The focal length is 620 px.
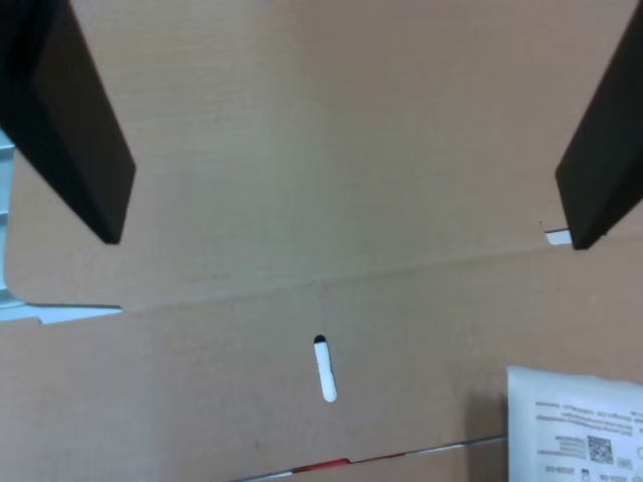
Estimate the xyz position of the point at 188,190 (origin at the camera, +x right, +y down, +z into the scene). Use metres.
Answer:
(-0.063, -0.023, 0.288)

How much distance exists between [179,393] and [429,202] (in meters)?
0.139

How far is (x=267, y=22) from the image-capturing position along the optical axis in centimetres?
35.3

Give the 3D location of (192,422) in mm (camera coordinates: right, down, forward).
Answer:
(-49, 68, 232)

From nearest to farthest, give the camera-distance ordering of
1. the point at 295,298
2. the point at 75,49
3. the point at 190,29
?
the point at 75,49
the point at 295,298
the point at 190,29

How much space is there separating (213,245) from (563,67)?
0.698ft

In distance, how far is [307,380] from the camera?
24.2 centimetres

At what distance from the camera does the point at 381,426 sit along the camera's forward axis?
233mm

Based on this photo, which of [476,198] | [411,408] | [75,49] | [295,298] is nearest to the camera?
[75,49]

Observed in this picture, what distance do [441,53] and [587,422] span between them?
213mm

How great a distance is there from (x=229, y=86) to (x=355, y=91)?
0.066 meters

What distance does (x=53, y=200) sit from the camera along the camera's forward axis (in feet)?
0.929

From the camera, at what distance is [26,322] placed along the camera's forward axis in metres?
0.250

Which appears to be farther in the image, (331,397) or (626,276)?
(626,276)

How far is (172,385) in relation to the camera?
0.784ft

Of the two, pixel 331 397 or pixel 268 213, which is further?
pixel 268 213

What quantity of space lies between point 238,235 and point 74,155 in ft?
0.599

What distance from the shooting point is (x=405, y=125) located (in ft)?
1.030

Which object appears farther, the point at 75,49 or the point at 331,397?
the point at 331,397

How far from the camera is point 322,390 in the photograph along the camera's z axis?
0.240 metres

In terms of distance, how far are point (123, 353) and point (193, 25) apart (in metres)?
0.195

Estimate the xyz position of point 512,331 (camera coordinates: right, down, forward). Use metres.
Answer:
(0.077, 0.038, 0.254)

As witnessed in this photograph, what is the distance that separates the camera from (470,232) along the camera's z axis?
280 mm
